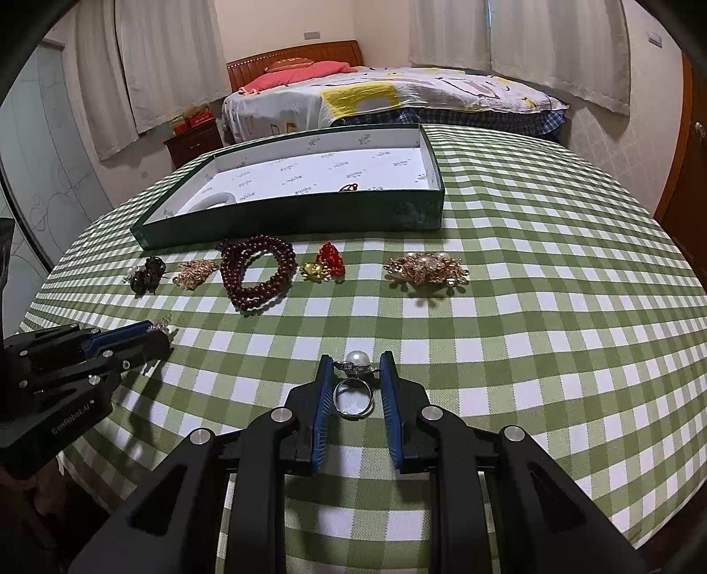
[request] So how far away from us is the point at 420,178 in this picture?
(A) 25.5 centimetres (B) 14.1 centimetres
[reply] (A) 25.5 centimetres
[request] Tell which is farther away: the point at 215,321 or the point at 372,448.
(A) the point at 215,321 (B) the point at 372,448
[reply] (A) the point at 215,321
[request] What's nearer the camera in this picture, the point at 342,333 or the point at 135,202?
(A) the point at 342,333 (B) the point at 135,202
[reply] (A) the point at 342,333
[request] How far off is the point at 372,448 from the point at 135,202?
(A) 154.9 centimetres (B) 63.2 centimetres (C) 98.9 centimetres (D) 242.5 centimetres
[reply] (B) 63.2 centimetres
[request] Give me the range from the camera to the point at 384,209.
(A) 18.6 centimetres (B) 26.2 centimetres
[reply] (A) 18.6 centimetres
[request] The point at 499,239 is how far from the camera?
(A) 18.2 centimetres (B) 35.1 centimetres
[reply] (A) 18.2 centimetres
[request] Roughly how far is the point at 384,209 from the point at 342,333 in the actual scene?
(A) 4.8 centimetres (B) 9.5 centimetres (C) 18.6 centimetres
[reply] (B) 9.5 centimetres
